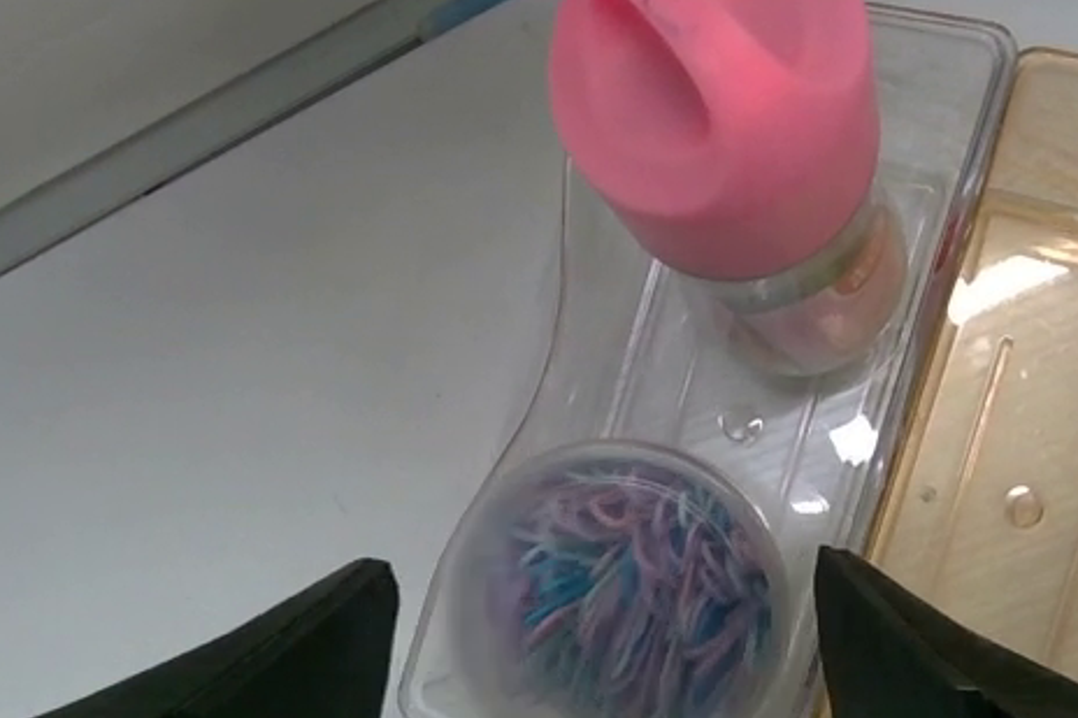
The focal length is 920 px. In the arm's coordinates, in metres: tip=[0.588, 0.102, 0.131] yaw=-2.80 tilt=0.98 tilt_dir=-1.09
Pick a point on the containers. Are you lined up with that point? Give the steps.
Containers: pixel (1074, 451)
Where the gripper would land, going straight down: (651, 566)
Gap right in the picture ≈ 0.094 m
Gap up in the picture ≈ 0.027 m
Picture right, in the arm's axes = (cos(yaw), sin(yaw)) = (cos(-2.80), sin(-2.80)) = (-0.942, -0.335)
Picture up, in the arm's axes = (-sin(yaw), cos(yaw)) = (0.335, -0.942)
Move = gap right · picture right + gap up · picture up = 0.094 · (-0.942, -0.335) + 0.027 · (0.335, -0.942) = (-0.080, -0.057) m
New position = tip + move = (0.588, 0.102) + (-0.080, -0.057) = (0.508, 0.045) m
Distance to move = √((-0.080)² + (-0.057)²) = 0.098 m
Lined up (within 0.02 m)? 0.098 ≥ 0.02, so no
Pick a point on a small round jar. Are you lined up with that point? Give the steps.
Small round jar: pixel (628, 600)
Where the gripper would land, going straight down: (651, 566)
Gap right in the picture ≈ -0.006 m
Gap up in the picture ≈ -0.007 m
Picture right, in the arm's axes = (cos(yaw), sin(yaw)) = (cos(-2.80), sin(-2.80)) = (-0.942, -0.335)
Picture up, in the arm's axes = (-sin(yaw), cos(yaw)) = (0.335, -0.942)
Move = gap right · picture right + gap up · picture up = -0.006 · (-0.942, -0.335) + (-0.007) · (0.335, -0.942) = (0.003, 0.009) m
New position = tip + move = (0.588, 0.102) + (0.003, 0.009) = (0.591, 0.111) m
Distance to move = √(0.003² + 0.009²) = 0.009 m
Lined up (within 0.02 m)? 0.009 < 0.02, so yes
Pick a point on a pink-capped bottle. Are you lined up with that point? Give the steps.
Pink-capped bottle: pixel (726, 101)
Where the gripper would land, going straight down: (651, 566)
Gap right in the picture ≈ 0.026 m
Gap up in the picture ≈ 0.055 m
Picture right, in the arm's axes = (cos(yaw), sin(yaw)) = (cos(-2.80), sin(-2.80)) = (-0.942, -0.335)
Picture up, in the arm's axes = (-sin(yaw), cos(yaw)) = (0.335, -0.942)
Move = gap right · picture right + gap up · picture up = 0.026 · (-0.942, -0.335) + 0.055 · (0.335, -0.942) = (-0.006, -0.061) m
New position = tip + move = (0.588, 0.102) + (-0.006, -0.061) = (0.582, 0.041) m
Distance to move = √((-0.006)² + (-0.061)²) = 0.061 m
Lined up (within 0.02 m)? 0.061 ≥ 0.02, so no
